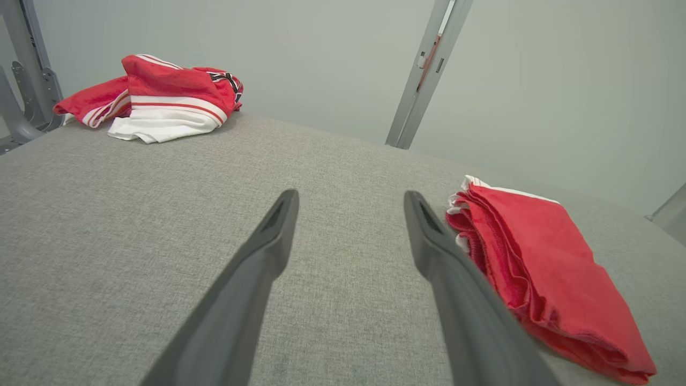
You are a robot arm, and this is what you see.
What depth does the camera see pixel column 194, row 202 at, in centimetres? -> Estimated at 24.1 centimetres.
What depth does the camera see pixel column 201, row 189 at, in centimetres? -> Estimated at 25.7 centimetres.
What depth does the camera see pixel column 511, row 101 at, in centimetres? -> Estimated at 69.5 centimetres.
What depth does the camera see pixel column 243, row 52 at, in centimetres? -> Estimated at 65.2 centimetres.
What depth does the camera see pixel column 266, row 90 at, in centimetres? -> Estimated at 70.3 centimetres.
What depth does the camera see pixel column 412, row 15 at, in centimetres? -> Estimated at 59.8 centimetres.
